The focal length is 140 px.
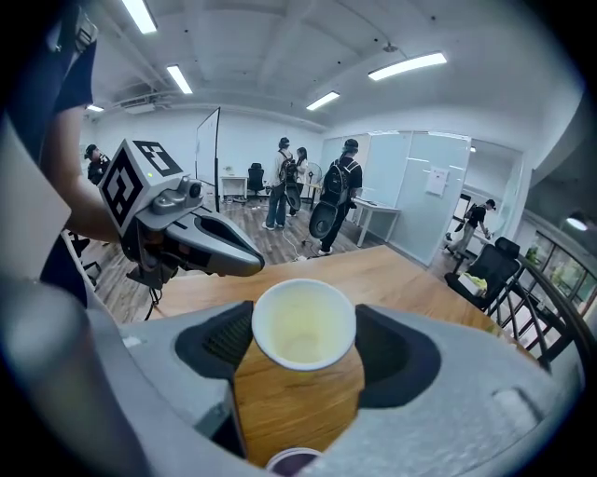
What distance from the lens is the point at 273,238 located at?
2.30m

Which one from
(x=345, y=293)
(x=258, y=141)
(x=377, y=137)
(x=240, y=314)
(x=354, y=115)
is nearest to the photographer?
(x=240, y=314)

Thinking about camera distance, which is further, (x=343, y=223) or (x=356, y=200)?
(x=343, y=223)

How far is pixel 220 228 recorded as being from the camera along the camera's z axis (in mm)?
167

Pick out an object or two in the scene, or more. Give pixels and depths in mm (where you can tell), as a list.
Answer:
- empty cup (303,321): 96 mm
- purple cup (297,461)

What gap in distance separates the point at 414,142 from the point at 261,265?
3.44 meters

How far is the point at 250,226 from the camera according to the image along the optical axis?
2.58 meters

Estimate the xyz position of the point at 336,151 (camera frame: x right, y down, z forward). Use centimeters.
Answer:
(108.8, -263.4, 403.2)

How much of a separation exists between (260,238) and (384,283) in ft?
6.79

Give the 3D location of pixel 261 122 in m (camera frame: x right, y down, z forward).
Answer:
(-1.229, -3.405, 3.536)

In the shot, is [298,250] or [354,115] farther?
[354,115]

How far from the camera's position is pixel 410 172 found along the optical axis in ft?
7.26

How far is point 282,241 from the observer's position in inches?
89.41

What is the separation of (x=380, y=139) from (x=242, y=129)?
3724 mm

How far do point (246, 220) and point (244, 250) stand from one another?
2.94m

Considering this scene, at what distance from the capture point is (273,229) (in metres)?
2.63

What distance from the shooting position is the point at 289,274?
1.479ft

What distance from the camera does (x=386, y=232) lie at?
280.3cm
